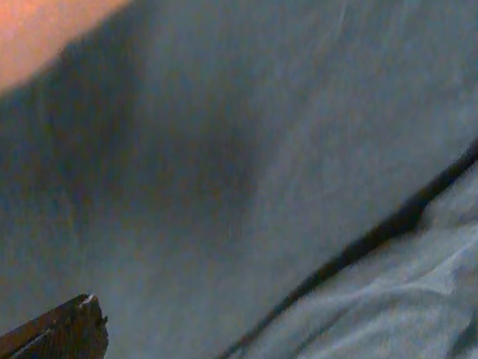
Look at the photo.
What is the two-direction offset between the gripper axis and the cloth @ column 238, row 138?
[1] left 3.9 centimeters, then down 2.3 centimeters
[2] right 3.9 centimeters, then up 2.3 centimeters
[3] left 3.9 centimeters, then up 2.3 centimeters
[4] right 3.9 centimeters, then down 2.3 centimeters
1
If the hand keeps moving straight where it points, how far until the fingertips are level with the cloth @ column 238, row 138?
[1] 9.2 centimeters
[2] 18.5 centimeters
2
